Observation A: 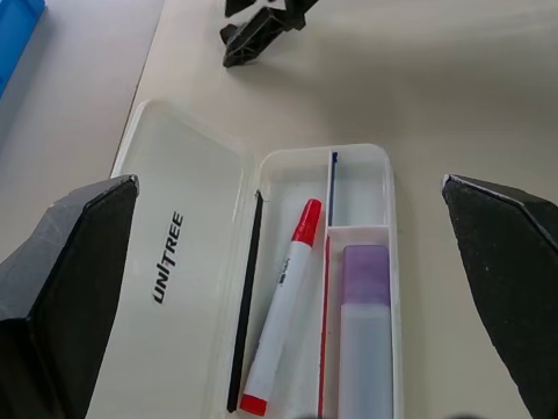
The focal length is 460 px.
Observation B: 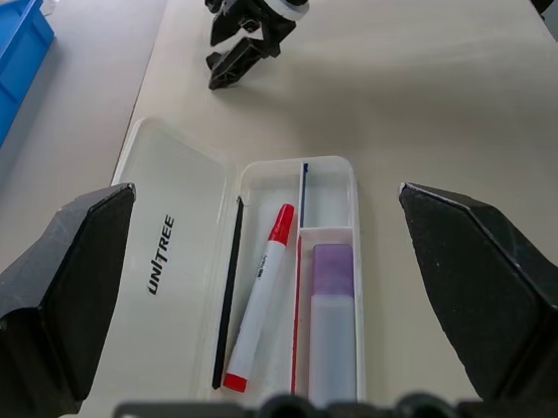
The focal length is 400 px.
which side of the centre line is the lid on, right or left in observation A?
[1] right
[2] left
2
